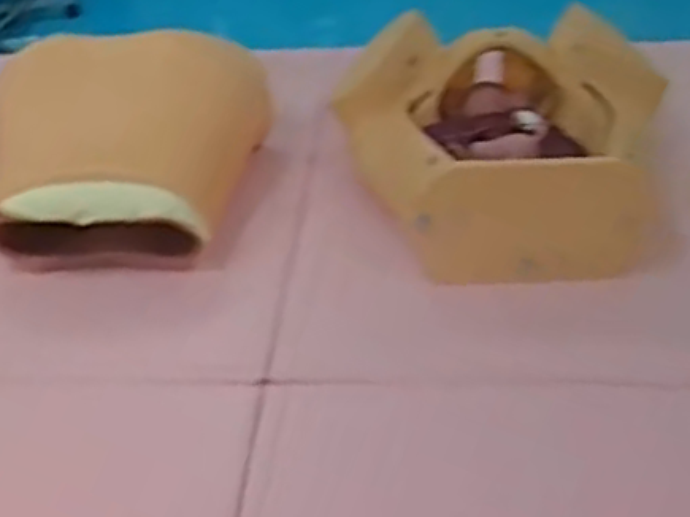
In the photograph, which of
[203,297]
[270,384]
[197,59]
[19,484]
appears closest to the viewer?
[19,484]

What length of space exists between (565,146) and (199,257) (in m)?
0.46

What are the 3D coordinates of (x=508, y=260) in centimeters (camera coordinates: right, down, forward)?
(18.8, 0.3, 110.8)

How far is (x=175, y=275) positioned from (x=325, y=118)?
1.268ft

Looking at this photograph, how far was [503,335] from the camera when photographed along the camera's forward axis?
1.04 m

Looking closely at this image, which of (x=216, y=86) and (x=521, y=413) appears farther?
(x=216, y=86)

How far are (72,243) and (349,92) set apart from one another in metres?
0.40

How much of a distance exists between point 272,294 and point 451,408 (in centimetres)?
26.7

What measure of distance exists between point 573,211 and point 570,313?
0.12m

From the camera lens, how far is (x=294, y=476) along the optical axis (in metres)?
0.91

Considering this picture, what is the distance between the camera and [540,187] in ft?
3.59

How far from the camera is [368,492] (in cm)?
88.2

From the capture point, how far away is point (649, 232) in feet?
3.50

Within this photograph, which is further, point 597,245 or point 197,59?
point 197,59

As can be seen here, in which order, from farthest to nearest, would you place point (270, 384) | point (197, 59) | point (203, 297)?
point (197, 59)
point (203, 297)
point (270, 384)

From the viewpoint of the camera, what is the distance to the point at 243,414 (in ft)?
3.19

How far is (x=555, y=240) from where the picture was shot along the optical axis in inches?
42.82

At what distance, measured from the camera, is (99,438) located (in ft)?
3.12

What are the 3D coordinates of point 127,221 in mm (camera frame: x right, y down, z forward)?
(-246, -42, 1102)

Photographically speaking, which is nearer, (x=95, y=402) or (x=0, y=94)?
(x=95, y=402)

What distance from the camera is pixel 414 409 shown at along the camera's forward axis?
3.140 feet

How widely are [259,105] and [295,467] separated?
21.92 inches

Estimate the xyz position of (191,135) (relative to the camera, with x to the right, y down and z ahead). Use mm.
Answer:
(-196, -156, 1235)
